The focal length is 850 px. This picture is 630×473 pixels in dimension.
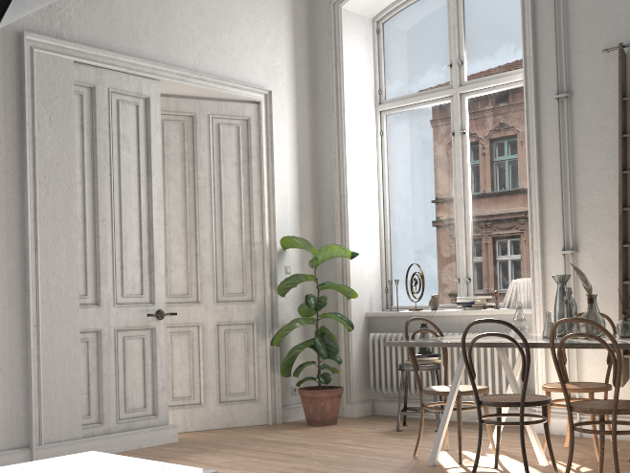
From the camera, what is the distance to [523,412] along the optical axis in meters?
4.64

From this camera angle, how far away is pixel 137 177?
6498mm

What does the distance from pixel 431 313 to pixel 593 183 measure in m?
1.84

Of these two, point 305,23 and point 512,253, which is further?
point 305,23

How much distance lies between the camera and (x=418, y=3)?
7.92 meters

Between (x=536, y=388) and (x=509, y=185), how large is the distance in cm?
178

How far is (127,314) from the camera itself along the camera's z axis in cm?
630

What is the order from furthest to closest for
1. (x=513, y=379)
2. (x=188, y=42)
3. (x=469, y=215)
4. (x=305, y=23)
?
(x=305, y=23) → (x=469, y=215) → (x=188, y=42) → (x=513, y=379)

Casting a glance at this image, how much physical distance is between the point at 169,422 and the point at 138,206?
1.82 m

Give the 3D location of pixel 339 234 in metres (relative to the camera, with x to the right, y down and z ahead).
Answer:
(0.22, -0.02, 7.74)

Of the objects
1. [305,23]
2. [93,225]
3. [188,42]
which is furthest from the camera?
[305,23]

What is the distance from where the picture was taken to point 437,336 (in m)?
5.82

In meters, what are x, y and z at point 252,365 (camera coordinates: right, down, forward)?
(-0.54, 1.11, 7.29)

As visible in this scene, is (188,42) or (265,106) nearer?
(188,42)

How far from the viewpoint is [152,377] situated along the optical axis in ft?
21.1

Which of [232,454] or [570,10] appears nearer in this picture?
[232,454]

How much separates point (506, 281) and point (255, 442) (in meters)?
2.53

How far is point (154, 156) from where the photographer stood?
260 inches

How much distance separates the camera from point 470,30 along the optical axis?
7.54 meters

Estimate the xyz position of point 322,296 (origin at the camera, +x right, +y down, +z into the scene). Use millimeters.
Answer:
(61, 509, 7189)

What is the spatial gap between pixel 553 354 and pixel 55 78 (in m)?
3.84

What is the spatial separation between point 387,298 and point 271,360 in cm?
134

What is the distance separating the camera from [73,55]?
6.11m
